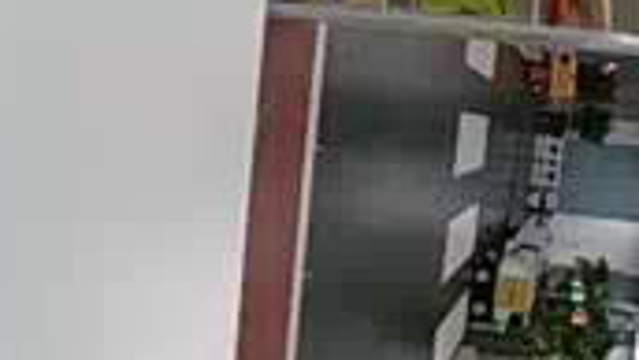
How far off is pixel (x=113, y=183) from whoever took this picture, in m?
About 0.425 metres from the camera.

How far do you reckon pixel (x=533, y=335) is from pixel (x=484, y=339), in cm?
It comes to 50.8 centimetres.

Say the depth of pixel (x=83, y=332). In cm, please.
It's 41.9 centimetres away.

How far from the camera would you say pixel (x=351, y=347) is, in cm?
Somewhere near 422.7 centimetres.

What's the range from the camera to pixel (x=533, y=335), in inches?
The depth is 318.1 inches.

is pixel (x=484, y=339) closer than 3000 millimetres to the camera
No.

